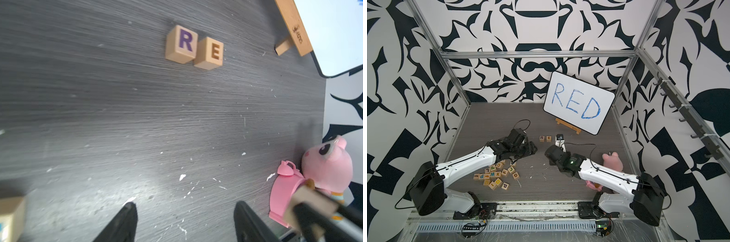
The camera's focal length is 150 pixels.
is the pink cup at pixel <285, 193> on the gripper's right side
yes

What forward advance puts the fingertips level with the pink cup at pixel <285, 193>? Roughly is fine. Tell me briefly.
About 0.17 m, forward only.

